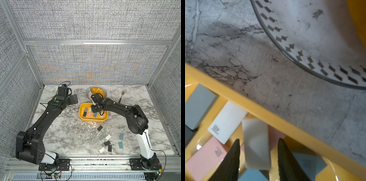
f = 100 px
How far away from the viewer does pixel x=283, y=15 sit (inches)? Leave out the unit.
4.5
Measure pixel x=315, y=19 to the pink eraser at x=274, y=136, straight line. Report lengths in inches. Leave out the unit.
5.0
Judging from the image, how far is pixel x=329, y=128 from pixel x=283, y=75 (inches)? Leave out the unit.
3.0
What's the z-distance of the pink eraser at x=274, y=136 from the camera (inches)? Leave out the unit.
4.2
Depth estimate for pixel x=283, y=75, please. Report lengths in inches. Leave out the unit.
4.9
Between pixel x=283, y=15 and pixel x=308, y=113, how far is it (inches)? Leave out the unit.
4.3
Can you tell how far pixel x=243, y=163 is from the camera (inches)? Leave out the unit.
4.4
